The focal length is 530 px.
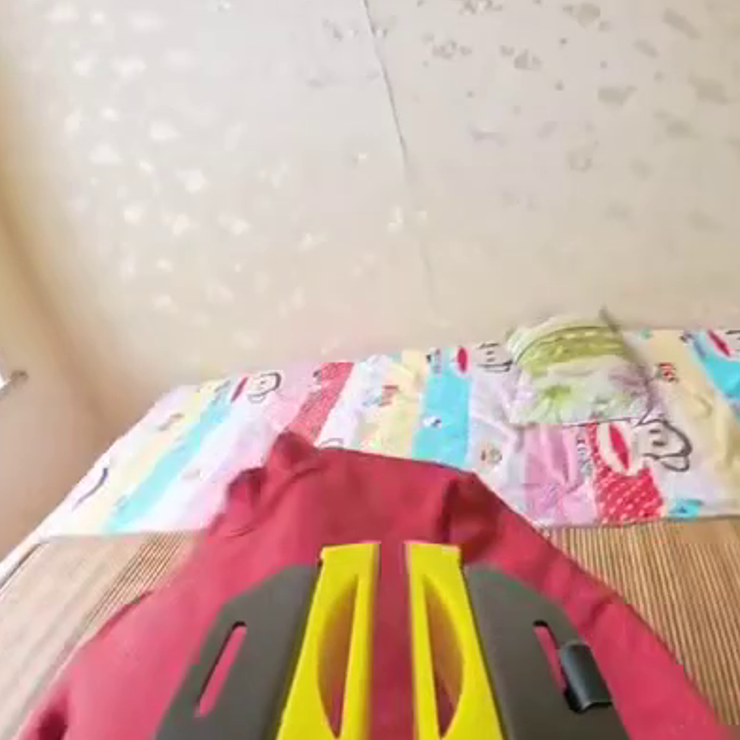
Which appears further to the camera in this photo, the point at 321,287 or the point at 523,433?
the point at 321,287

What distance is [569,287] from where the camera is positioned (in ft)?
4.89

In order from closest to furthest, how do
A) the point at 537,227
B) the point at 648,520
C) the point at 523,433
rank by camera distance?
the point at 648,520 < the point at 523,433 < the point at 537,227

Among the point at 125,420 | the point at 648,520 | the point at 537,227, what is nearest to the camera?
the point at 648,520

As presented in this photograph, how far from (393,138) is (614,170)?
587 mm

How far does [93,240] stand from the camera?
1.79 meters

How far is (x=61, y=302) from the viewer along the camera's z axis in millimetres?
1909

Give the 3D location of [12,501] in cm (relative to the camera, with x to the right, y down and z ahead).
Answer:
(-124.5, 36.0, 157.6)

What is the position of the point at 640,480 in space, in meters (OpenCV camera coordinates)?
(0.468, 0.164, 0.838)

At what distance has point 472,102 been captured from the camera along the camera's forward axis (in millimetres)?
1392

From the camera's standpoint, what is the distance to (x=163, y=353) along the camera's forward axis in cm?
189.7

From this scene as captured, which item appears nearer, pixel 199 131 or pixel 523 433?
pixel 523 433

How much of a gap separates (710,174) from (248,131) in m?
1.27

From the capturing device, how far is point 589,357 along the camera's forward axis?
3.945ft

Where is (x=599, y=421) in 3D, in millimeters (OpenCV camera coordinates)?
(472, 85, 1049)

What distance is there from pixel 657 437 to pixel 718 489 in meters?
0.20

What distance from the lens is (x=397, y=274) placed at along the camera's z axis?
5.261ft

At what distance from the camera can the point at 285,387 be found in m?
1.63

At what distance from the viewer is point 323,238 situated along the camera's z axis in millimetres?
1618

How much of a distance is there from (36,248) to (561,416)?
6.235 ft

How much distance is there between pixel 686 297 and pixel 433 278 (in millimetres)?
724

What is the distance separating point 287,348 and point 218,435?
17.16 inches

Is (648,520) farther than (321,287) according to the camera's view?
No
